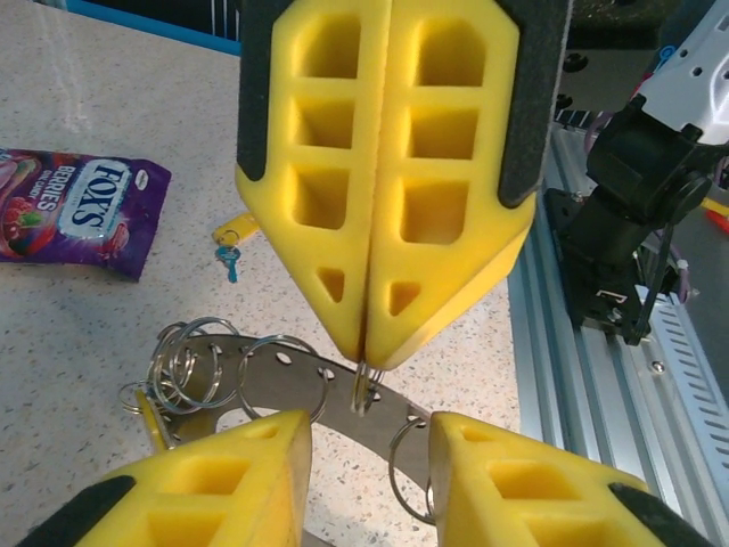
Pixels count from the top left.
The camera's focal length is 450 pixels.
| end effector to the purple sweet bag at <80, 210> axial | 23 cm |
| the purple sweet bag at <80, 210> left-right relation to gripper | left |
